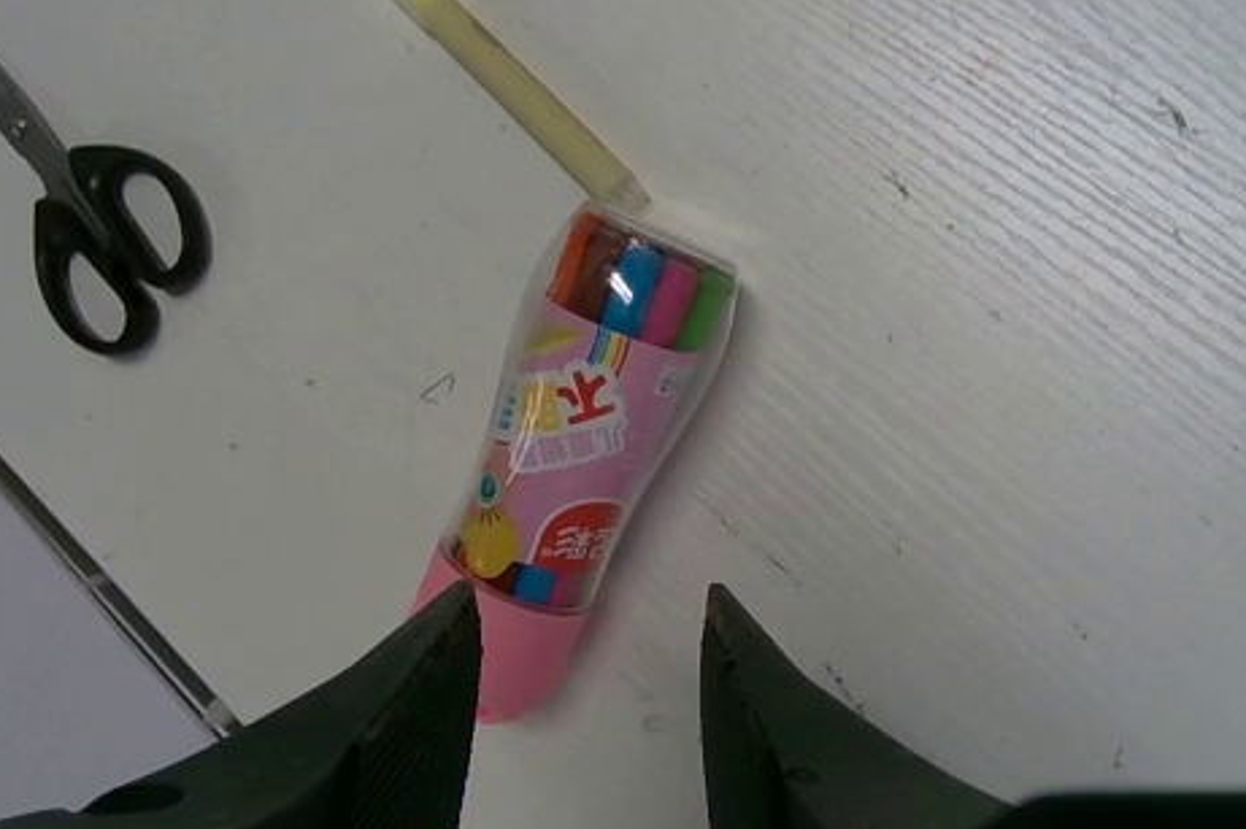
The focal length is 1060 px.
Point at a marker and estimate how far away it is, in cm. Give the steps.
Position in the image: (636, 276)
Endpoints: (619, 330), (645, 245)
Size in pixels = √((645 - 619)² + (330 - 245)²) = 89 px
True size ≈ 2.0 cm
Distance from the camera = focal length · true size / size in pixels = 1060 · 2.0 / 89 = 23.8 cm
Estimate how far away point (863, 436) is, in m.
0.26
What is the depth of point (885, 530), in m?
0.26
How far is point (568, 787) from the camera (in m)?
0.30
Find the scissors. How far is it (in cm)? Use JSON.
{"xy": [82, 222], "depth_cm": 33.8}
